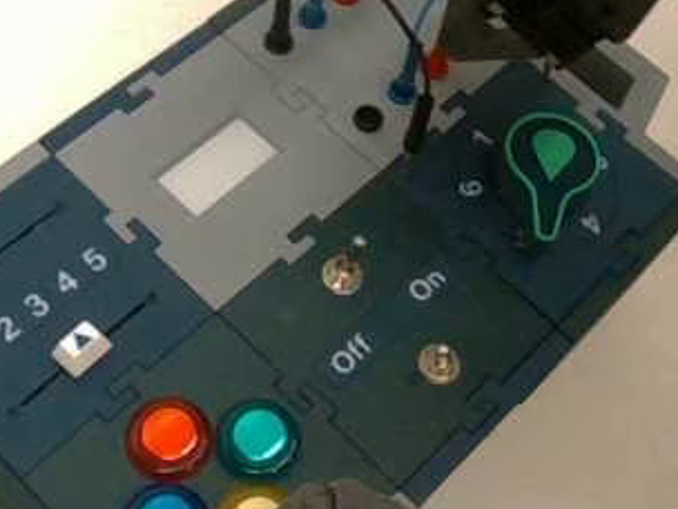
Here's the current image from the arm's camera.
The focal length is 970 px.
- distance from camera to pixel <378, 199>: 42.3 centimetres
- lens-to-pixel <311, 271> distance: 40.0 centimetres
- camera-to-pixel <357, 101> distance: 44.6 centimetres
